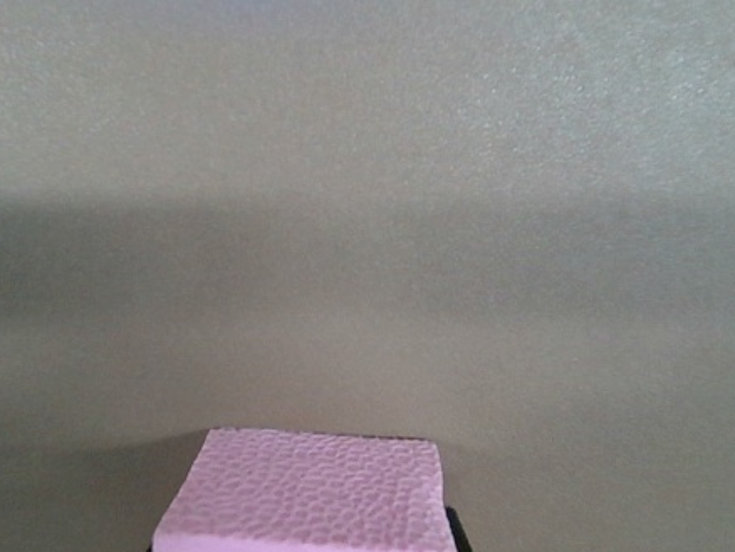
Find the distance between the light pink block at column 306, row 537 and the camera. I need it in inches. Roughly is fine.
5 in

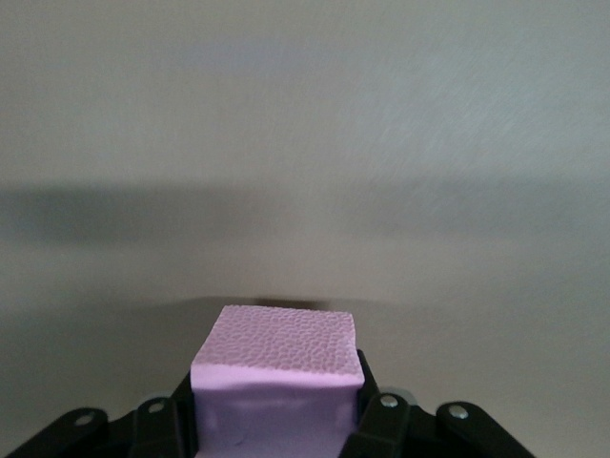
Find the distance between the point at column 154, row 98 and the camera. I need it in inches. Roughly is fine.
7 in

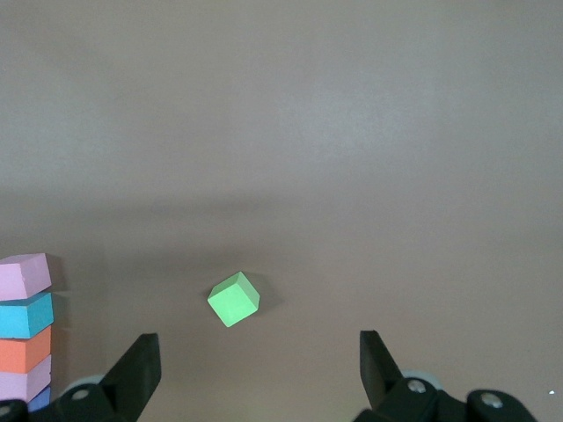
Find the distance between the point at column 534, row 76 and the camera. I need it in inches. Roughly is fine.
22 in

